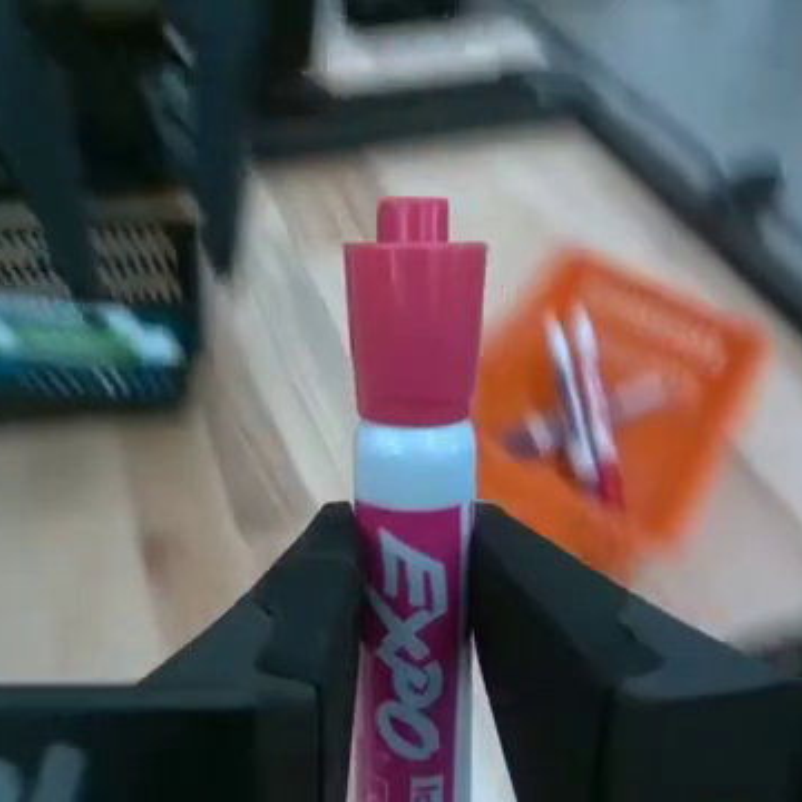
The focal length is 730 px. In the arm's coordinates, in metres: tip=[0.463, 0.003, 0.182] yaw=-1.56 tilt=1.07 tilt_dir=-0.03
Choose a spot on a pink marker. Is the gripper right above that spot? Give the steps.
Pink marker: at (413, 480)
Spot straight below the gripper: (414, 529)
Offset right in the image ~ -0.003 m
Offset up in the image ~ -0.004 m
Image right, in the arm's axes = (cos(yaw), sin(yaw)) = (cos(-1.56), sin(-1.56)) = (0.011, -1.000)
Image up, in the arm's axes = (-sin(yaw), cos(yaw)) = (1.000, 0.011)
Move = offset right * image right + offset up * image up = -0.003 * (0.011, -1.000) + (-0.004) * (1.000, 0.011) = (-0.004, 0.003) m
New position = tip + move = (0.463, 0.003) + (-0.004, 0.003) = (0.459, 0.006) m
Length of the move = sqrt((-0.004)**2 + 0.003**2) = 0.005 m
Lined up (within 0.02 m)? 0.005 < 0.02, so yes
